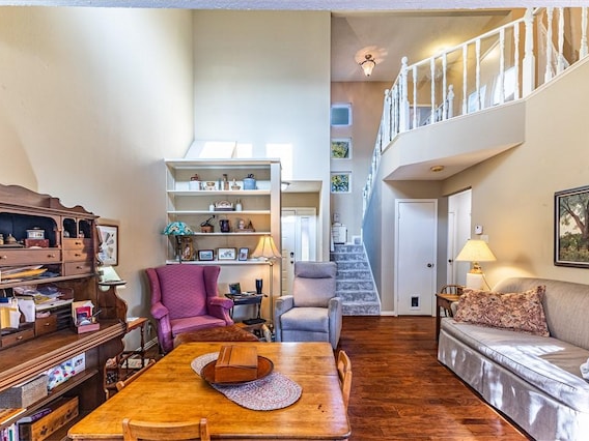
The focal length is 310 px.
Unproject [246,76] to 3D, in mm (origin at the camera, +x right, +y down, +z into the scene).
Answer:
(-828, -2487, 5290)

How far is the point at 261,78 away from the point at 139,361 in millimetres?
4559

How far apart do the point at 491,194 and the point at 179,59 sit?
4847mm

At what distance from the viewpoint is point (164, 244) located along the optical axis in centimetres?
425

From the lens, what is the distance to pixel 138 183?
3.60m

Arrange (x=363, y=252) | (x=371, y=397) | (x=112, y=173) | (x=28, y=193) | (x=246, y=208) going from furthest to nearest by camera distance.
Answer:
(x=363, y=252) > (x=246, y=208) > (x=112, y=173) > (x=371, y=397) > (x=28, y=193)

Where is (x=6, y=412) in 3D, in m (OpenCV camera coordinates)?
(-1.45, 0.97, 1.56)

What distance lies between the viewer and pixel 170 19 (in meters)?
4.41

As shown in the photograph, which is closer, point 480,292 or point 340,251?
point 480,292

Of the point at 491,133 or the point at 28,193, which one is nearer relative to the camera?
the point at 28,193

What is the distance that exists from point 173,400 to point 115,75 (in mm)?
3215

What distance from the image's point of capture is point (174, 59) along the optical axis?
4561mm

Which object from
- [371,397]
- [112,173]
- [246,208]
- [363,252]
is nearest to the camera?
[371,397]

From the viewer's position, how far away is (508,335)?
2.61m

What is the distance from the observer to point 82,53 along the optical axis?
2695 mm

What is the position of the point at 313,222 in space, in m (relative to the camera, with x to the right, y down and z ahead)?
(0.42, 0.03, 6.68)

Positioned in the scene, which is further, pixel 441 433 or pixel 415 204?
pixel 415 204

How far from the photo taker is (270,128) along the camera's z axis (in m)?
5.26

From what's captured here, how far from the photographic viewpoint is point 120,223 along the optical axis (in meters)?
3.21

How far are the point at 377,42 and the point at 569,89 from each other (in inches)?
158

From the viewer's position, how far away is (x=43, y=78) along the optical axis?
2275 millimetres

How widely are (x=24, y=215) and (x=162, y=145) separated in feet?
8.33

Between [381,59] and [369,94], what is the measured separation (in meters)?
1.09
